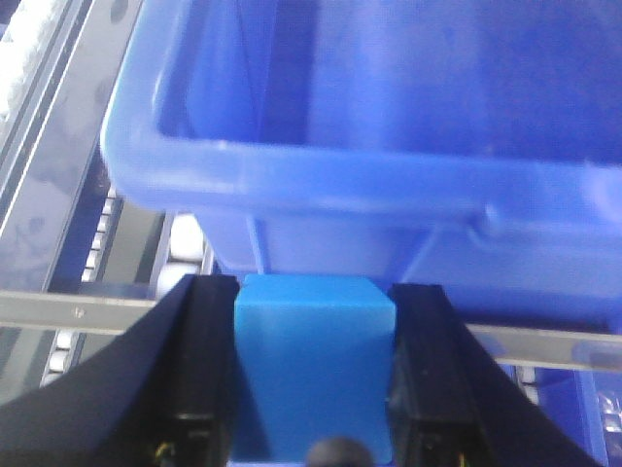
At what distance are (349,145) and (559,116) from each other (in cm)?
16.7

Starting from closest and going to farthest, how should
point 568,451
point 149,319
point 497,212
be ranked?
point 568,451 < point 149,319 < point 497,212

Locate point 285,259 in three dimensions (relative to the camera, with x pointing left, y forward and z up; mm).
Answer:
(6, 202, -20)

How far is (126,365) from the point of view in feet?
0.258

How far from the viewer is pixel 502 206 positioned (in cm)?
13.8

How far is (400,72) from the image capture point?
0.390 m

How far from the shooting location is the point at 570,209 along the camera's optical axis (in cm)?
13.6

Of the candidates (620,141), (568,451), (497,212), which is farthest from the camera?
(620,141)

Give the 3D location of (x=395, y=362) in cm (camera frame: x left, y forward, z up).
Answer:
(-2.0, 9.9, -3.1)

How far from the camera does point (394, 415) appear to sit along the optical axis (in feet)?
0.310

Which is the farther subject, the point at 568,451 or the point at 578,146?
the point at 578,146

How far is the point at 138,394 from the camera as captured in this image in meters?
0.070

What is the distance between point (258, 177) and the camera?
0.462 feet

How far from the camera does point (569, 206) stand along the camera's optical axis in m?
0.136

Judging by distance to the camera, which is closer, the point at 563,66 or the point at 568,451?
the point at 568,451

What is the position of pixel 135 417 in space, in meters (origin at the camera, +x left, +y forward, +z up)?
(0.023, 0.068, -0.029)

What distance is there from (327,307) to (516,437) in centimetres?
4.2

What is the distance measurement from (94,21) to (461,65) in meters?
0.306

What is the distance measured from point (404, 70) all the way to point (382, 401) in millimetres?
333

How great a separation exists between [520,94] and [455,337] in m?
0.345

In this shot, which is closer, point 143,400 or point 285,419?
point 143,400

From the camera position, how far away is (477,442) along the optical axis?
70mm

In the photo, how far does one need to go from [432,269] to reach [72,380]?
15.3cm
